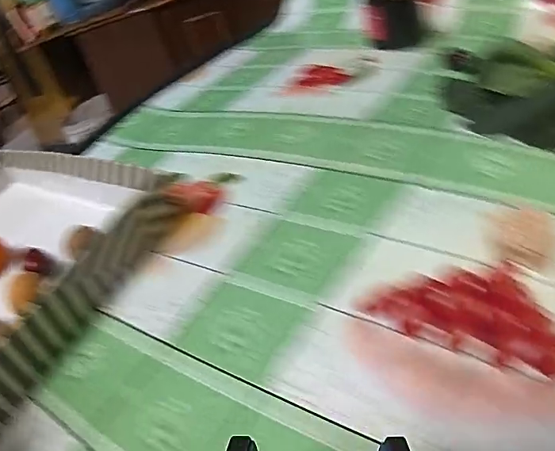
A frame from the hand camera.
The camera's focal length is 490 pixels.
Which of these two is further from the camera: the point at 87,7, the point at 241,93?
I'd go with the point at 87,7.

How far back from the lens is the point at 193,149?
It's 371 millimeters away.

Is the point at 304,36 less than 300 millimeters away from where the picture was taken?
no

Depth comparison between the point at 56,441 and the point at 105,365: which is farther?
The point at 105,365 is more distant.

